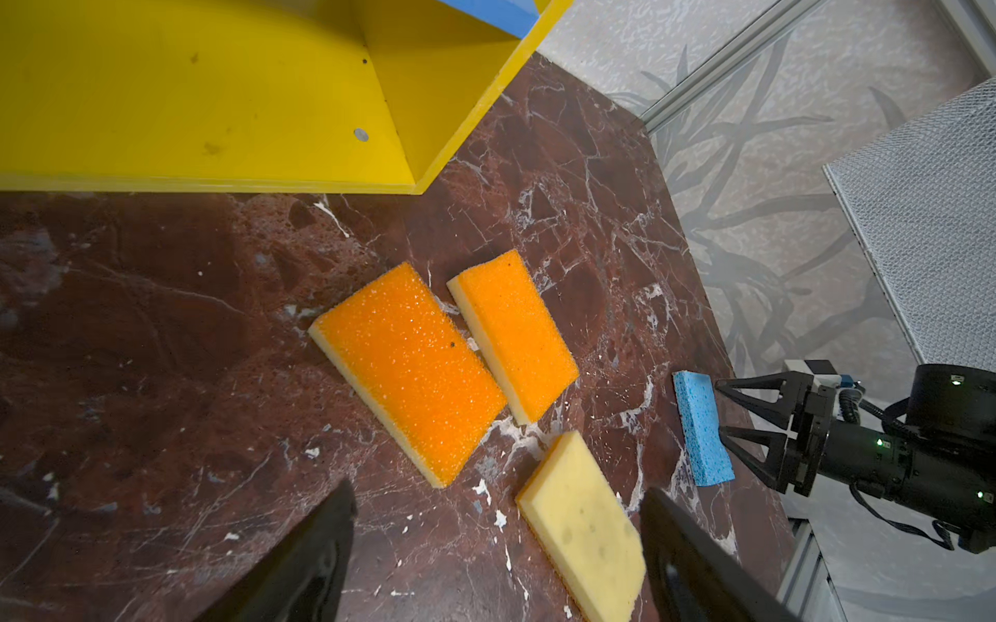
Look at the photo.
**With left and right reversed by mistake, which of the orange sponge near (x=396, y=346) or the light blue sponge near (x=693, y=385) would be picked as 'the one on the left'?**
the light blue sponge

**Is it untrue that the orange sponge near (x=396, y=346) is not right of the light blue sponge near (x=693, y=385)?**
no

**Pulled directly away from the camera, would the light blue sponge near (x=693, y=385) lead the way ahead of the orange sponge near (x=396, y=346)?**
yes

